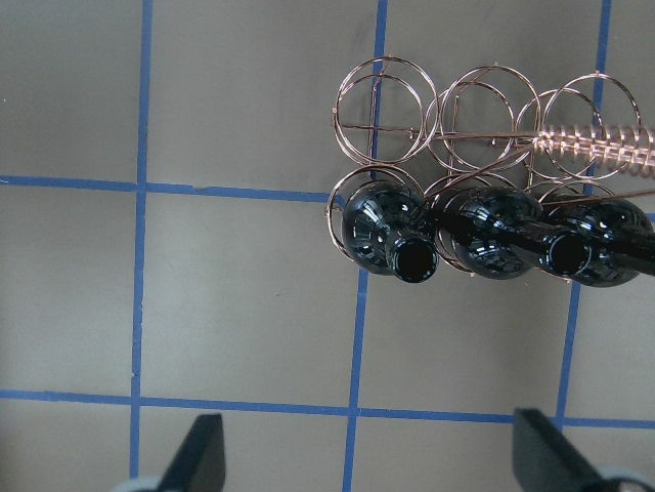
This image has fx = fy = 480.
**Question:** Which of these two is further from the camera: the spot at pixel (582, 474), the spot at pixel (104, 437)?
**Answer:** the spot at pixel (104, 437)

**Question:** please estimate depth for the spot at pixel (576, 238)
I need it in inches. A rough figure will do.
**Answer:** 10 inches

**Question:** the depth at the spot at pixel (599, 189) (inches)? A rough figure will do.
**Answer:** 20 inches

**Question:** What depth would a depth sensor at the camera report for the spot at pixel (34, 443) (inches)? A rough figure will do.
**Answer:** 21 inches

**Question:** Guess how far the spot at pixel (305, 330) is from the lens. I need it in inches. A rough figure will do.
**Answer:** 21 inches

